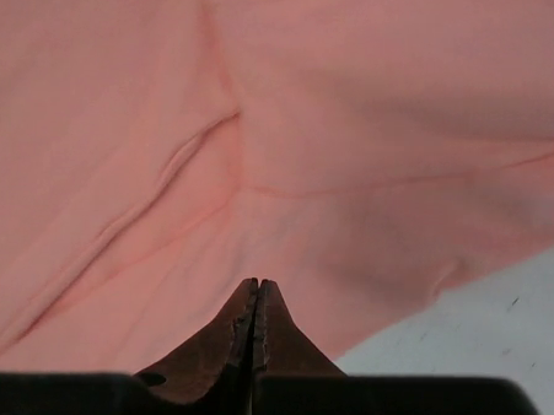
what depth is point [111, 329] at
The depth is 23 cm.
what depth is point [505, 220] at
The depth is 25 cm.
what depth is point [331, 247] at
The depth is 24 cm.
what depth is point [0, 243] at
The depth is 22 cm.
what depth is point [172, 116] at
The depth is 21 cm.
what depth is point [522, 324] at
The depth is 26 cm.
